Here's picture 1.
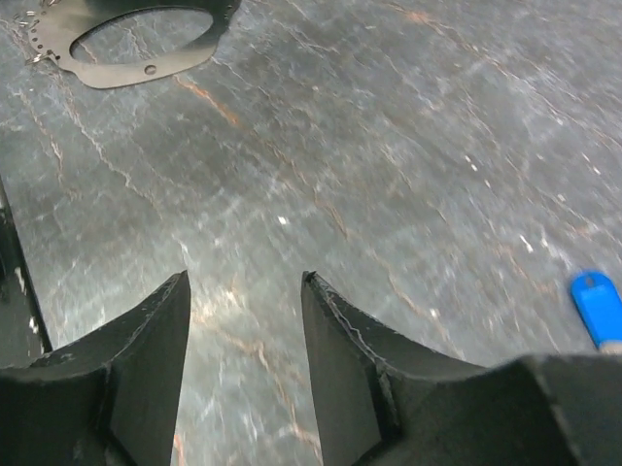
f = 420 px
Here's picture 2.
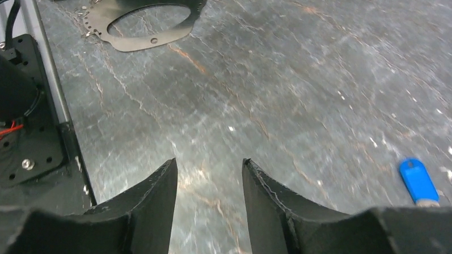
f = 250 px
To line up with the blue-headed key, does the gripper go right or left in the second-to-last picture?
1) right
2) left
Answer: 1
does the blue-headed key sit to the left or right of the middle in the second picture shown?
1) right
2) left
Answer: 1
